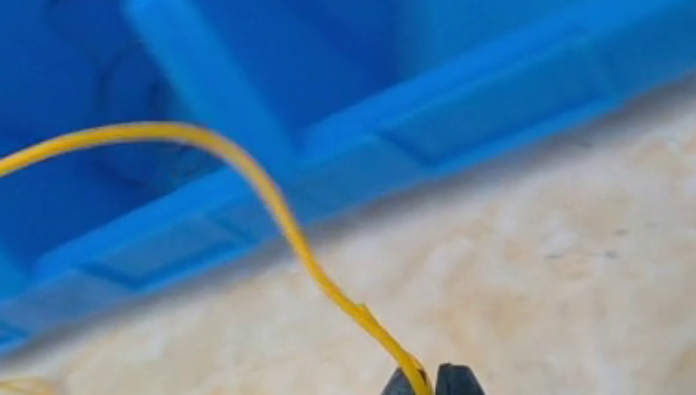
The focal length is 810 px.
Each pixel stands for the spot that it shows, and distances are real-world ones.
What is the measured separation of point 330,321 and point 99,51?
0.20 metres

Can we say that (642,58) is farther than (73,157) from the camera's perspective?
No

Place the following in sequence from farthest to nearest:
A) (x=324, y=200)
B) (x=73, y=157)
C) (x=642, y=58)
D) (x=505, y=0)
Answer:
1. (x=73, y=157)
2. (x=505, y=0)
3. (x=324, y=200)
4. (x=642, y=58)

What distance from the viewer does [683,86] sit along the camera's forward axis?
0.25m

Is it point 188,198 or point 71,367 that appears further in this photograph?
point 71,367

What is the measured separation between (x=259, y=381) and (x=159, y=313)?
84 mm

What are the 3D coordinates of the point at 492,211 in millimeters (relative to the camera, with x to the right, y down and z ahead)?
(51, 5, 280)

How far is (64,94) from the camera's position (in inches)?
15.85

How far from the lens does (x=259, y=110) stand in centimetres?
26.4

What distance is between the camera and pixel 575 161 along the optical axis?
0.27 meters

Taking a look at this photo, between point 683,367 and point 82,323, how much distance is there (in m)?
0.31

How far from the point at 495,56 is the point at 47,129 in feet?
0.77

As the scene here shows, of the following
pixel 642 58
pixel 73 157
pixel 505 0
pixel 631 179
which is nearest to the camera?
pixel 642 58

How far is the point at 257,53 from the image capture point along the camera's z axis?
27.0cm

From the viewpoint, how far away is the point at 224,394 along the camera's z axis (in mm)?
332

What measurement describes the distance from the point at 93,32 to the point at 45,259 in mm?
131

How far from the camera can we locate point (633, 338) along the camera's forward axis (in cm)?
22.4

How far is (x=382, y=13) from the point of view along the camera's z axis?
0.35m

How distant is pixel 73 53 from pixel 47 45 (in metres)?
0.01

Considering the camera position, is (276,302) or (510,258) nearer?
(510,258)

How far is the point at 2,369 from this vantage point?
0.46 m

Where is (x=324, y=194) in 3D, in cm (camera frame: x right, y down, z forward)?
(-0.7, 0.0, 28.6)

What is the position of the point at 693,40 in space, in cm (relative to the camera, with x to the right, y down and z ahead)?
(9.3, -4.3, 21.1)
